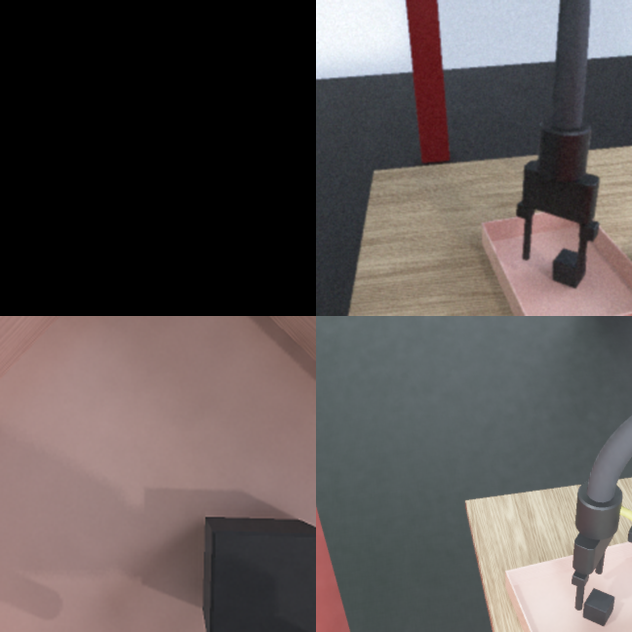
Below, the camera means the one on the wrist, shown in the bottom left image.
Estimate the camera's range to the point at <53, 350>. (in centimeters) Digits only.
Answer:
19.0
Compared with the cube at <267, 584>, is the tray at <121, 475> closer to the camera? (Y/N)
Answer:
N
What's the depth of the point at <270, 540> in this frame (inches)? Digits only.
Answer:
5.8
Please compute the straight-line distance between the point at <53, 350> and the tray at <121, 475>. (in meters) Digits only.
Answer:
0.064
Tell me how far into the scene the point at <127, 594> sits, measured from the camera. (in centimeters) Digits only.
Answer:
19.1
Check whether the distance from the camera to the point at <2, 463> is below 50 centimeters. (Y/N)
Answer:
Y
